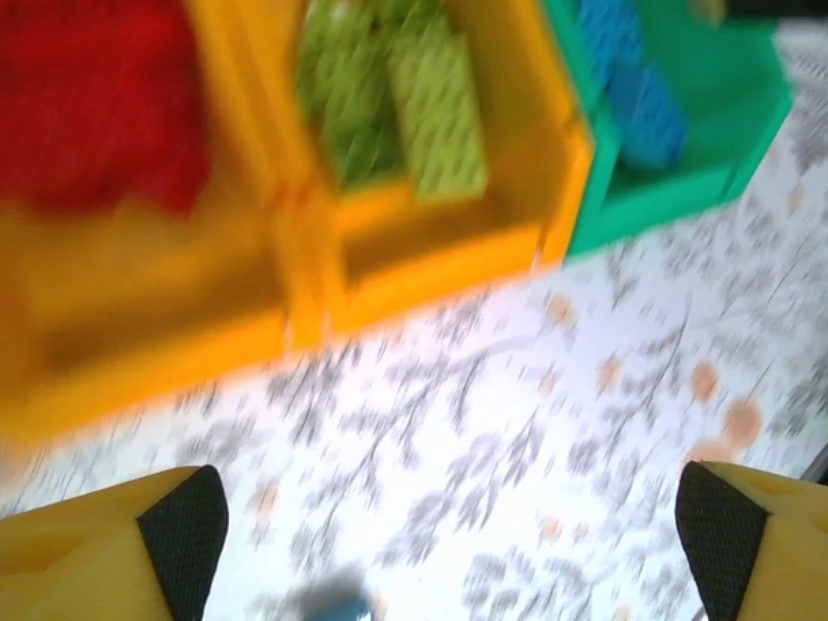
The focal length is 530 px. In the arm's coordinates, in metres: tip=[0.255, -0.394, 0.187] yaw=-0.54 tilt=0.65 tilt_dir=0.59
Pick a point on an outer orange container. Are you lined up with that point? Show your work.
Outer orange container: pixel (82, 335)
Spot straight below the gripper: (337, 410)
Offset right in the image ≈ -0.110 m
Offset up in the image ≈ 0.036 m
Image right, in the arm's axes = (cos(yaw), sin(yaw)) = (cos(-0.54), sin(-0.54)) = (0.858, -0.514)
Image up, in the arm's axes = (-sin(yaw), cos(yaw)) = (0.514, 0.858)
Move = offset right * image right + offset up * image up = -0.110 * (0.858, -0.514) + 0.036 * (0.514, 0.858) = (-0.076, 0.087) m
New position = tip + move = (0.255, -0.394) + (-0.076, 0.087) = (0.179, -0.307) m
Distance to move = sqrt((-0.076)^2 + 0.087^2) = 0.116 m
Lined up (within 0.02 m)? 0.116 >= 0.02, so no
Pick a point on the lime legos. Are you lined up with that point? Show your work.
Lime legos: pixel (436, 117)
Spot straight below the gripper: (337, 410)
Offset right in the image ≈ 0.032 m
Offset up in the image ≈ 0.125 m
Image right, in the arm's axes = (cos(yaw), sin(yaw)) = (cos(-0.54), sin(-0.54)) = (0.858, -0.514)
Image up, in the arm's axes = (-sin(yaw), cos(yaw)) = (0.514, 0.858)
Move = offset right * image right + offset up * image up = 0.032 * (0.858, -0.514) + 0.125 * (0.514, 0.858) = (0.092, 0.091) m
New position = tip + move = (0.255, -0.394) + (0.092, 0.091) = (0.347, -0.303) m
Distance to move = sqrt(0.092^2 + 0.091^2) = 0.129 m
Lined up (within 0.02 m)? 0.129 >= 0.02, so no
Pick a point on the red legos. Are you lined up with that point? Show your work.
Red legos: pixel (96, 90)
Spot straight below the gripper: (337, 410)
Offset right in the image ≈ -0.099 m
Offset up in the image ≈ 0.127 m
Image right, in the arm's axes = (cos(yaw), sin(yaw)) = (cos(-0.54), sin(-0.54)) = (0.858, -0.514)
Image up, in the arm's axes = (-sin(yaw), cos(yaw)) = (0.514, 0.858)
Move = offset right * image right + offset up * image up = -0.099 * (0.858, -0.514) + 0.127 * (0.514, 0.858) = (-0.020, 0.160) m
New position = tip + move = (0.255, -0.394) + (-0.020, 0.160) = (0.235, -0.234) m
Distance to move = sqrt((-0.020)^2 + 0.160^2) = 0.161 m
Lined up (within 0.02 m)? 0.161 >= 0.02, so no
